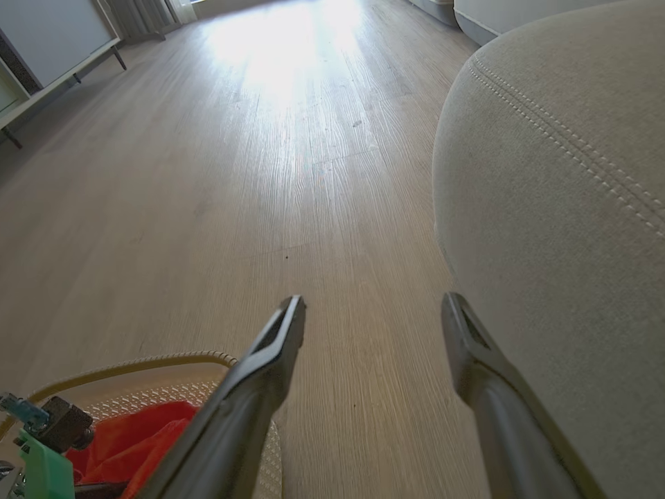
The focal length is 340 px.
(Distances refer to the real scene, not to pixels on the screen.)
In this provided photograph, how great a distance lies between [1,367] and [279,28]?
2211 millimetres

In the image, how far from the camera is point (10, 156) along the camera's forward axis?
1584mm

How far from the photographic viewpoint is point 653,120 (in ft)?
0.485

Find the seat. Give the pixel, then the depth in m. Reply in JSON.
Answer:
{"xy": [620, 138], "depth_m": 0.154}

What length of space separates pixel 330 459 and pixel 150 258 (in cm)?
59.5

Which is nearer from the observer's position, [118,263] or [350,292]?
[350,292]

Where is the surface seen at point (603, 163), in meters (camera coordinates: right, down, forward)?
(0.135, -0.043, 0.155)

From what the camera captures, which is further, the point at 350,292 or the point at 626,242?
the point at 350,292

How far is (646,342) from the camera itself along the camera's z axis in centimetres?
12.6

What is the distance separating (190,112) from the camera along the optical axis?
1.420 metres

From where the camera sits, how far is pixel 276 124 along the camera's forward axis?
1.146 m

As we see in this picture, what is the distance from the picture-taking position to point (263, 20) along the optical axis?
250.7cm

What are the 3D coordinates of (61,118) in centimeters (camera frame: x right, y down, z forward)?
(-135.3, -65.9, 181.5)

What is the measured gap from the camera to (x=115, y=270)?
797mm

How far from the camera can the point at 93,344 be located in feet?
2.150

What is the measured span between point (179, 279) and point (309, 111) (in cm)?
72.2

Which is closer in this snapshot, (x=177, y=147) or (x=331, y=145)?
(x=331, y=145)

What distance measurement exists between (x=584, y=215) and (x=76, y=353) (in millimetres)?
788
